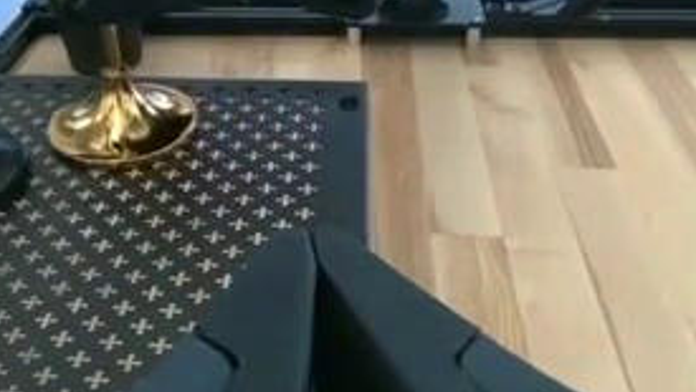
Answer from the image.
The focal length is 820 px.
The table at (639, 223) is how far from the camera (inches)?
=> 22.3 in
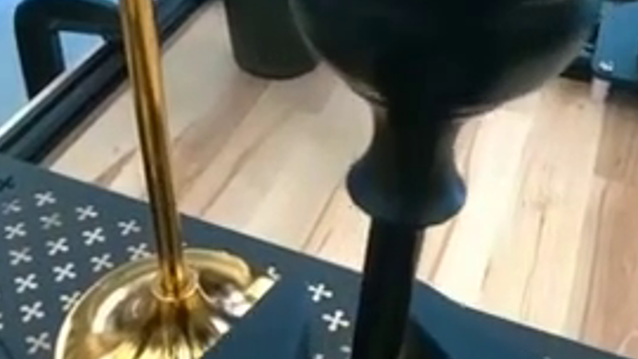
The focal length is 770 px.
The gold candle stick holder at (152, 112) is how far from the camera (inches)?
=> 6.0 in
